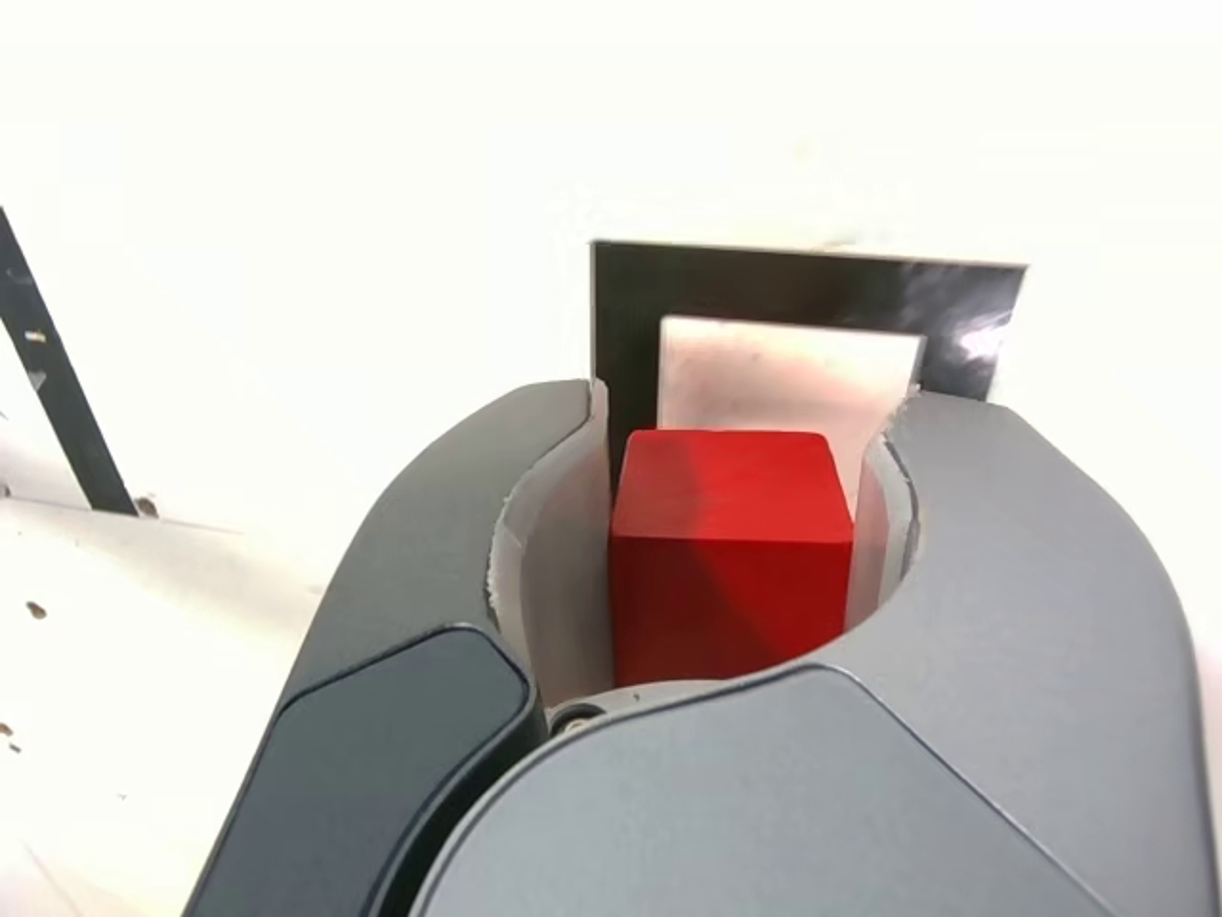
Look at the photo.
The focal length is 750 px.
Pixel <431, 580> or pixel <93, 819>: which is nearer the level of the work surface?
Of pixel <431, 580> and pixel <93, 819>, pixel <93, 819> is lower.
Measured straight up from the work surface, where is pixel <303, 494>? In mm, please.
Measured up from the work surface, pixel <303, 494> is at 0 mm.
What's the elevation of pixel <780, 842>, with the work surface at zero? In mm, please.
Measured up from the work surface, pixel <780, 842> is at 143 mm.
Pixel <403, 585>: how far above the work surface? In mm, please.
Pixel <403, 585> is 119 mm above the work surface.
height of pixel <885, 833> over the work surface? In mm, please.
Measured up from the work surface, pixel <885, 833> is at 141 mm.
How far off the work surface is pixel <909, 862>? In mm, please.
Relative to the work surface, the height of pixel <909, 862> is 143 mm.
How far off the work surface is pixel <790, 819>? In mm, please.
Relative to the work surface, the height of pixel <790, 819> is 141 mm.
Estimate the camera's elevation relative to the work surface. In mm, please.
The camera is 174 mm above the work surface.
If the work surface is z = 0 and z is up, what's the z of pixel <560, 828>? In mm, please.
Pixel <560, 828> is 144 mm above the work surface.
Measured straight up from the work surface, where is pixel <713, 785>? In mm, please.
Measured up from the work surface, pixel <713, 785> is at 139 mm.
